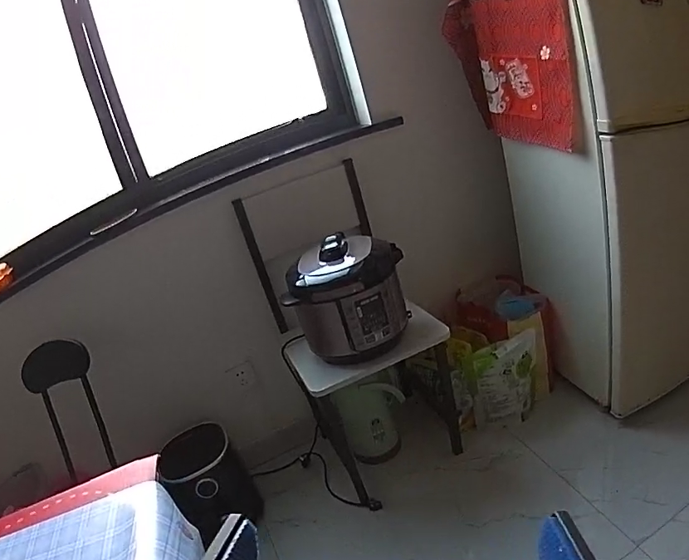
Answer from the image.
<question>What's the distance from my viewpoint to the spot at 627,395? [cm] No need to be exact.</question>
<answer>131 centimeters.</answer>
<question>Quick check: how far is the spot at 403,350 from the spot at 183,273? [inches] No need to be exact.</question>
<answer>26 inches.</answer>
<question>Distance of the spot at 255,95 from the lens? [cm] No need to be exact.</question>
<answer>154 centimeters.</answer>
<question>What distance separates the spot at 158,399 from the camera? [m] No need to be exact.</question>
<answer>1.50 meters.</answer>
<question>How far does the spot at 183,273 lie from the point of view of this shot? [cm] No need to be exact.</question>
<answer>143 centimeters.</answer>
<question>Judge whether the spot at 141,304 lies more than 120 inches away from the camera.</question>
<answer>No.</answer>
